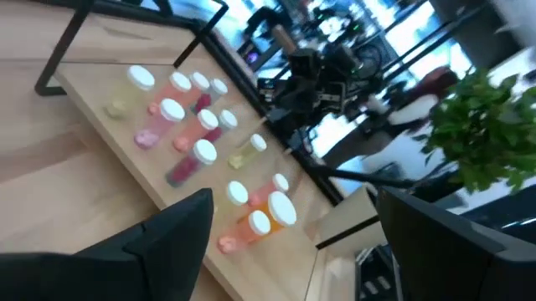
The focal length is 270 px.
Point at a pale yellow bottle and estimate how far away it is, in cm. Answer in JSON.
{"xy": [136, 84], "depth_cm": 26.9}
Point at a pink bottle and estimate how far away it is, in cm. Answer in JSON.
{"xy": [202, 124], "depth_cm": 31.8}
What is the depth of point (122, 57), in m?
0.43
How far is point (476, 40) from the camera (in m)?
2.08
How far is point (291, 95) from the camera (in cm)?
49.0
